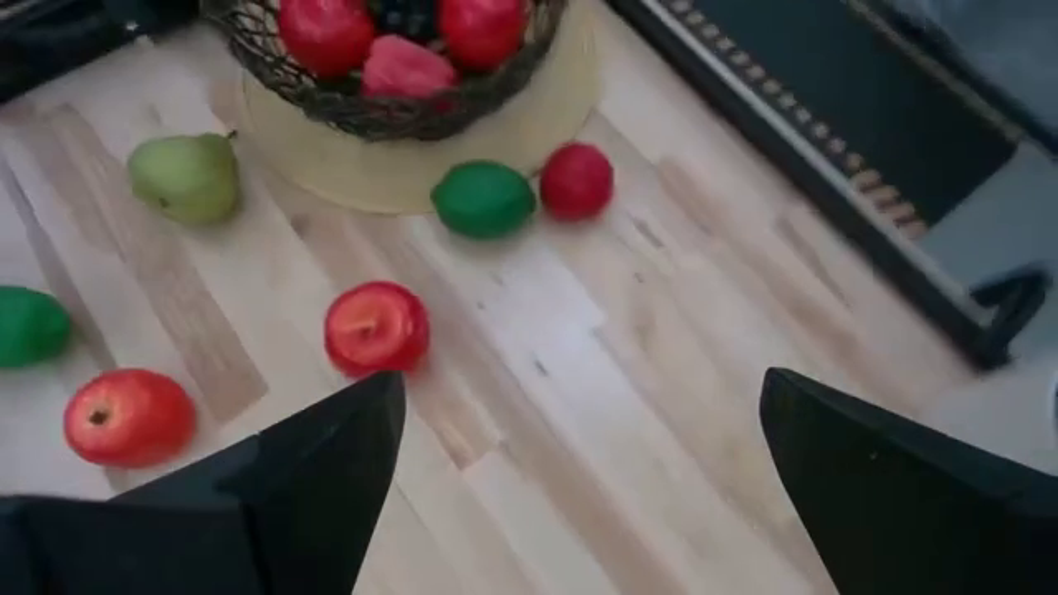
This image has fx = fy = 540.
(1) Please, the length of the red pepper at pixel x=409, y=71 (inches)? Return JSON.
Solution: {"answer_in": 3.0}
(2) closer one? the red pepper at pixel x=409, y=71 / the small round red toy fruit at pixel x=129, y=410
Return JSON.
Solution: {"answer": "small round red toy fruit"}
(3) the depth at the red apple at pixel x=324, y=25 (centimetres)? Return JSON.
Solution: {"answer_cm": 46.7}
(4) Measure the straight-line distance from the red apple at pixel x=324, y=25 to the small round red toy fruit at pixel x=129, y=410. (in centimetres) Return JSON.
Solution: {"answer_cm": 34.7}
